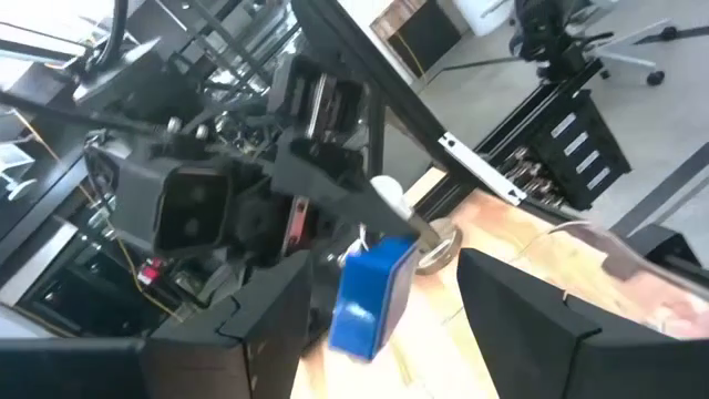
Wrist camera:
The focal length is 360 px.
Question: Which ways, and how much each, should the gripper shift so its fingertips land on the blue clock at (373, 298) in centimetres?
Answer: 0.4 to the left; 1.7 down; 0.8 forward

